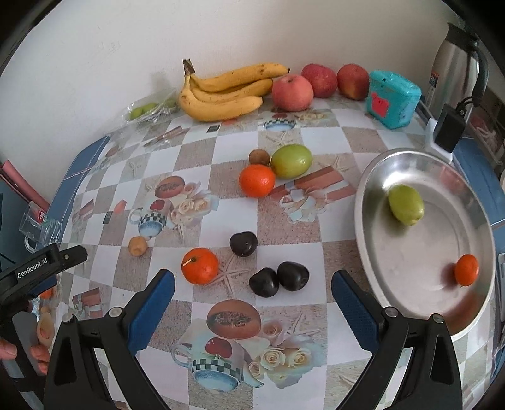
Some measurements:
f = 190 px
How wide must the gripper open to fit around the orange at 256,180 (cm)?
3.9 cm

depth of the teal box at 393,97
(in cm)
19.2 cm

